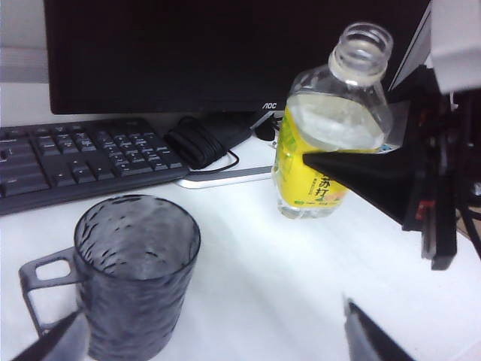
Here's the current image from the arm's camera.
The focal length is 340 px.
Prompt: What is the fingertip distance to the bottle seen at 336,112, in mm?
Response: About 160 millimetres

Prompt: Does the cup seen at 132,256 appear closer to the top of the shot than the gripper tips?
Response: Yes

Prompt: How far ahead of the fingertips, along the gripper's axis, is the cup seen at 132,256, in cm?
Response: About 10.9 centimetres

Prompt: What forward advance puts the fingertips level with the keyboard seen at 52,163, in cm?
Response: About 25.3 centimetres

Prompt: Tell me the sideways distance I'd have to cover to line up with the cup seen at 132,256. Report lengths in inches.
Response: Left by 2.7 inches

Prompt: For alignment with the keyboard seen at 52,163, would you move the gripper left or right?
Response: Left

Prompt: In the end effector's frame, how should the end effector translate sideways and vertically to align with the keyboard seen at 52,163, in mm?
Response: Left by 194 millimetres / down by 77 millimetres

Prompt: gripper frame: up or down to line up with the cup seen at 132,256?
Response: Down

